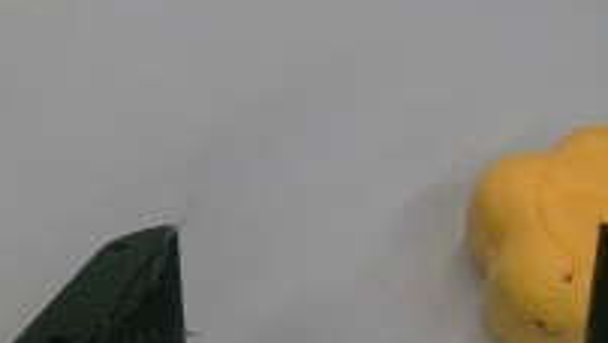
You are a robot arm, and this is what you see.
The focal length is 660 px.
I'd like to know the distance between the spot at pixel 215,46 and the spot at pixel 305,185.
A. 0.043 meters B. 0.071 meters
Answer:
B
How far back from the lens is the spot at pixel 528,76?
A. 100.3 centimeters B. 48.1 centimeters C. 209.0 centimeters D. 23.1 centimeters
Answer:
D
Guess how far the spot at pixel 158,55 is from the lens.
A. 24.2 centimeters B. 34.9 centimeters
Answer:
A
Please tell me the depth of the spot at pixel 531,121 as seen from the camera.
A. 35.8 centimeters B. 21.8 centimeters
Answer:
B
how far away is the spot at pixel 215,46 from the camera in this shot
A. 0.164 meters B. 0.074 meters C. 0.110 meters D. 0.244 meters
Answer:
D
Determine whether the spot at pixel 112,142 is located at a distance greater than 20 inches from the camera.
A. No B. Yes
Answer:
A
